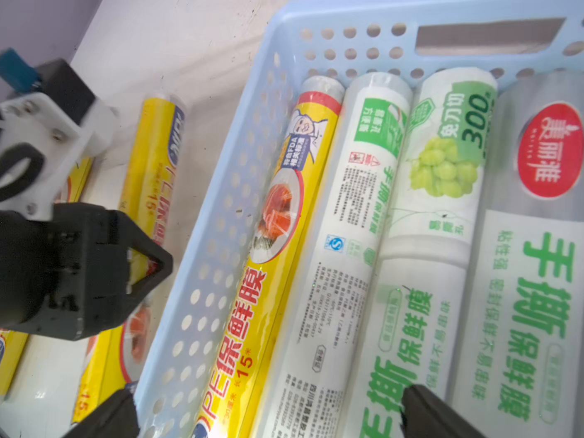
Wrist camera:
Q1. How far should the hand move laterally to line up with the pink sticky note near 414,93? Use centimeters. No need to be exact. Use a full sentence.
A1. I'd need a view that shows the pink sticky note, and this one doesn't.

